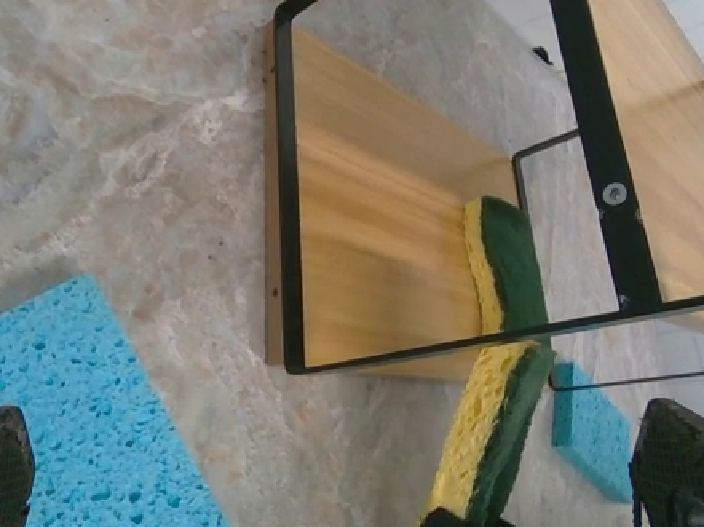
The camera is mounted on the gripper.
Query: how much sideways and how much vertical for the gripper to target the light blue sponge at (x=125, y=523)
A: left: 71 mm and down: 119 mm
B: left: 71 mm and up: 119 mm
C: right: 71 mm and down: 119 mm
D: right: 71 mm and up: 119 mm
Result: A
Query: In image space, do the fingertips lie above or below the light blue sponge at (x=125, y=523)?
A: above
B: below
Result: A
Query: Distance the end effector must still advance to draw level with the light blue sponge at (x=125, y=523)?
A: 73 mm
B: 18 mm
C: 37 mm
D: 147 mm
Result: A
